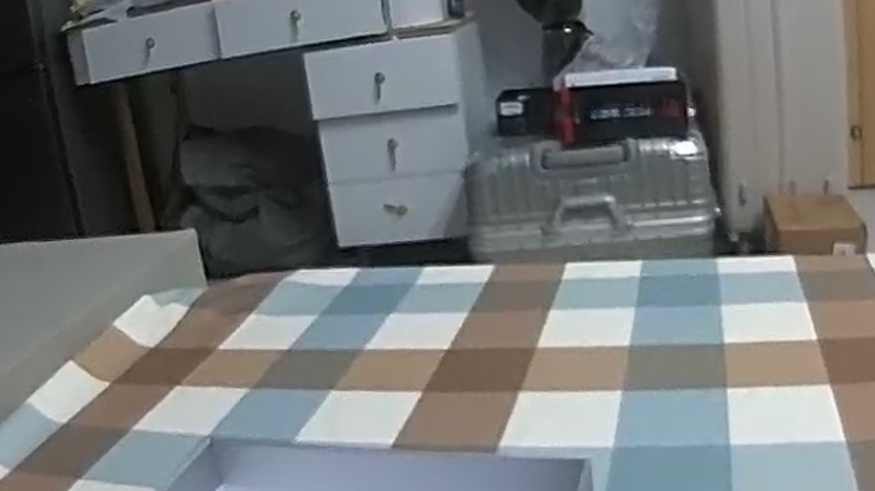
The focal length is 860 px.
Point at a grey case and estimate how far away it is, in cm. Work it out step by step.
Pixel: (635, 200)
Endpoints: (468, 200), (713, 193)
Span in pixels = √((713 − 468)² + (200 − 193)²) = 245 px
Physical span ≈ 46.5 cm
Depth = focal length × physical span ÷ span in pixels = 860 × 46.5 ÷ 245 = 163.2 cm
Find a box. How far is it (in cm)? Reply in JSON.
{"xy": [797, 218], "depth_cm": 157.8}
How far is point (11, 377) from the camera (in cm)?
54.3
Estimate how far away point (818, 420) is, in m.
0.45
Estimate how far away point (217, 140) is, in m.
2.13
